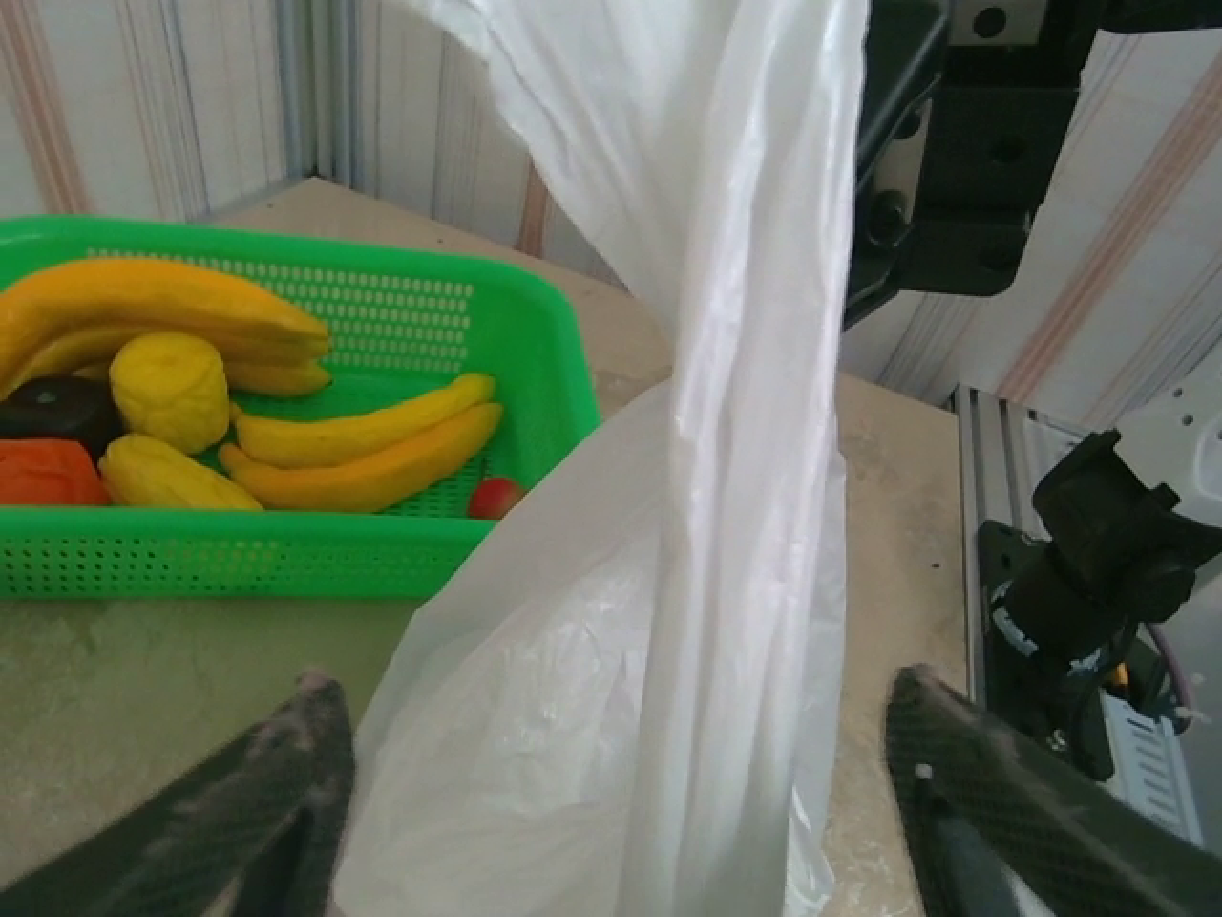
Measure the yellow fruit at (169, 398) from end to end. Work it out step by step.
Physical size ≈ 6.6 cm
Edge pixels: (169, 333), (169, 444)
Size in the image = 444 − 333 = 111 px
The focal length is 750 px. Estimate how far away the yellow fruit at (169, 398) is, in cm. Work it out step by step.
Distance from the camera = focal length × physical size ÷ size in the image = 750 × 6.6 ÷ 111 = 44.6 cm
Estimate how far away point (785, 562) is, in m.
0.089
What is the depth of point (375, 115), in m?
0.792
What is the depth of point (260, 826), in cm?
7.3
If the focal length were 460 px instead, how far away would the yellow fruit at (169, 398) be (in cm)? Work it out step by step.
Distance from the camera = focal length × physical size ÷ size in the image = 460 × 6.6 ÷ 111 = 27.4 cm
